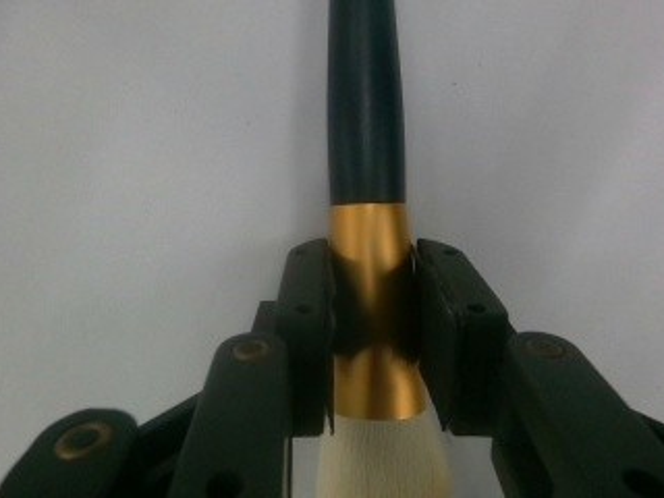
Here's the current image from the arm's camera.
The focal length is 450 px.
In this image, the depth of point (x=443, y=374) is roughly 7.6 centimeters.
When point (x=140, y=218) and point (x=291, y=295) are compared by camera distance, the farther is point (x=140, y=218).
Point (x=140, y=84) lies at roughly 10.0 centimeters from the camera.
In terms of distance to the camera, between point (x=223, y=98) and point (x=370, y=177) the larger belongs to point (x=223, y=98).
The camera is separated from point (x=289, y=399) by 6.1 centimeters.
